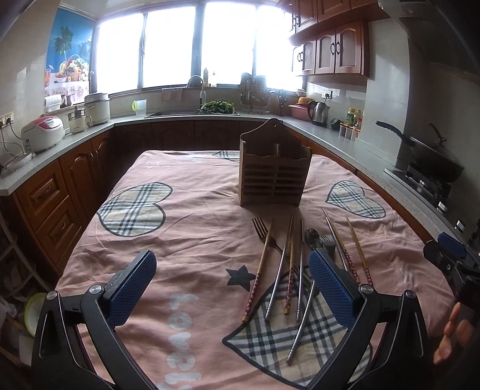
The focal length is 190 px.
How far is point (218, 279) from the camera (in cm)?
23.9
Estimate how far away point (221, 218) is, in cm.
35.9
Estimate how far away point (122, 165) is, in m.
1.447
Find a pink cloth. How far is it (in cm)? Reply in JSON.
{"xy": [185, 240], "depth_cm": 30.0}
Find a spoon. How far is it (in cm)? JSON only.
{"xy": [312, 235], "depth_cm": 29.9}
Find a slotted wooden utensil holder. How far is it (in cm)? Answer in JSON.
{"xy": [274, 170], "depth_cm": 36.8}
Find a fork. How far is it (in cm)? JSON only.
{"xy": [260, 228], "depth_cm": 33.9}
